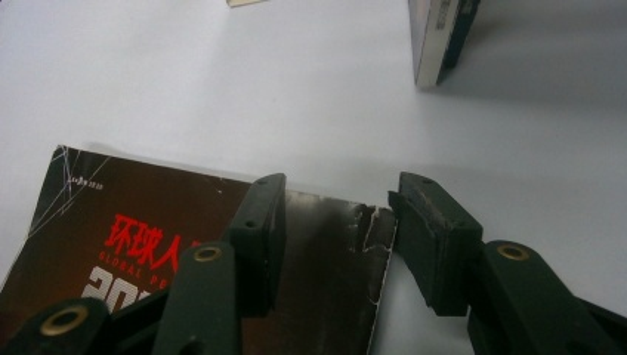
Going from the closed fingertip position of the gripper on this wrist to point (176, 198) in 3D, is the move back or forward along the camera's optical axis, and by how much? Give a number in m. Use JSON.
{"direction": "forward", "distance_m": 0.033}

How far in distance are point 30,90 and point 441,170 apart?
0.335 m

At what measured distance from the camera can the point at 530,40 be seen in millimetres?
111

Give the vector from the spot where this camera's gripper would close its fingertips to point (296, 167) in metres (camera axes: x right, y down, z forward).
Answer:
(-0.016, -0.011, 0.021)

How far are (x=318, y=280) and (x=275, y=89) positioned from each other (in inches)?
3.64

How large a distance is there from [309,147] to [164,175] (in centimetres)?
7.6

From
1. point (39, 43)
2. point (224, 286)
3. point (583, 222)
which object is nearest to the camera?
point (224, 286)

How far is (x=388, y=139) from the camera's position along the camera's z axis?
0.120m

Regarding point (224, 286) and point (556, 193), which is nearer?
point (224, 286)

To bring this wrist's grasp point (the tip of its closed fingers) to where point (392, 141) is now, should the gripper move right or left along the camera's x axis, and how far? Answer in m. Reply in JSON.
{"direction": "right", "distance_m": 0.021}

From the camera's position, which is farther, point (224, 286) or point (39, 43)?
point (39, 43)

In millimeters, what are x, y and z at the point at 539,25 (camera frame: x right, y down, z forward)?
(79, -53, 111)

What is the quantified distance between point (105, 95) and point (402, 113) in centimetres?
20.1

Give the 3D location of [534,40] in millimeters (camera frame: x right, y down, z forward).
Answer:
(77, -48, 110)

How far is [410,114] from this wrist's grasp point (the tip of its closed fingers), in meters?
0.042

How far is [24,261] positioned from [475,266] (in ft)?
0.769

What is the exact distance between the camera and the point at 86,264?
162 mm

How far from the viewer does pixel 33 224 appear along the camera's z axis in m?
0.192

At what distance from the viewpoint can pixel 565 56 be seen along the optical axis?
0.105 metres

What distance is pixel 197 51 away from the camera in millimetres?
189

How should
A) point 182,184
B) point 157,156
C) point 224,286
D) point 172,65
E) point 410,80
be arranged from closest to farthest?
point 224,286 < point 410,80 < point 182,184 < point 157,156 < point 172,65

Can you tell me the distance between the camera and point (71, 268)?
0.165 m

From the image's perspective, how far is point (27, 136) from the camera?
245 mm

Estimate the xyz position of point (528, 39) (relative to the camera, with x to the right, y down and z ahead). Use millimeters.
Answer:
(75, -49, 111)

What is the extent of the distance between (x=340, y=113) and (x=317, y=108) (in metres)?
0.012

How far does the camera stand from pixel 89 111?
0.218 metres

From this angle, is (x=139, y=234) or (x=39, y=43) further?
(x=39, y=43)
